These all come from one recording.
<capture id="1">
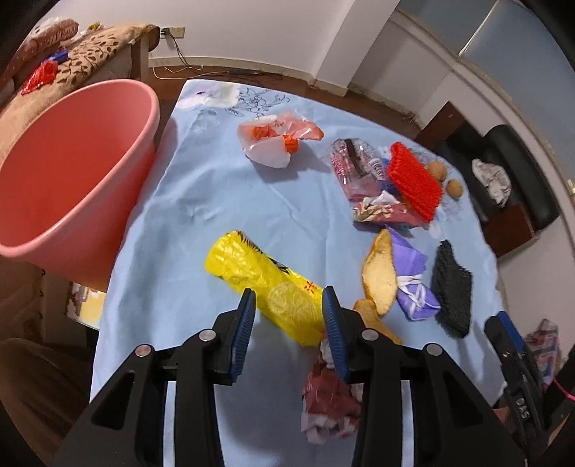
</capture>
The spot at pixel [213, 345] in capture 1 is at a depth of 7.1 cm.
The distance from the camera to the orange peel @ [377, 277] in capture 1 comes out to 17.9 cm.
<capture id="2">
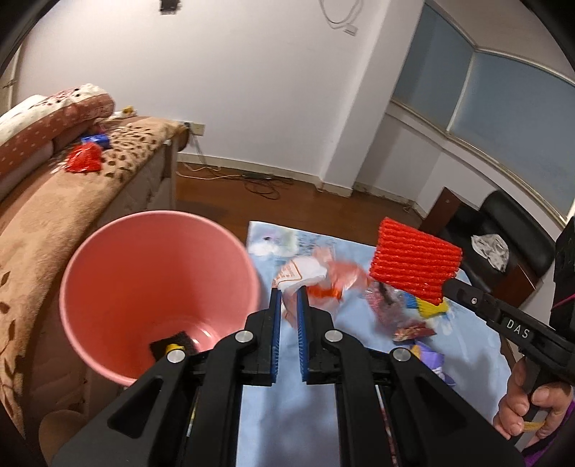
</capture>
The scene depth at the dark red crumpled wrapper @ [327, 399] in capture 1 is 9.5 cm.
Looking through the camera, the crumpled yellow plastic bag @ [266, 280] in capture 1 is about 13.1 cm away.
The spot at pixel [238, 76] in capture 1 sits 117.5 cm from the camera.
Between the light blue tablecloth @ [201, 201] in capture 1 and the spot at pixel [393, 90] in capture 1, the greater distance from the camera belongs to the spot at pixel [393, 90] in capture 1.
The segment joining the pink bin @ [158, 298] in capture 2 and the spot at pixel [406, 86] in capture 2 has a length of 220.7 cm.
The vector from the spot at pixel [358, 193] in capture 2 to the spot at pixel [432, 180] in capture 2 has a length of 96.2 cm.
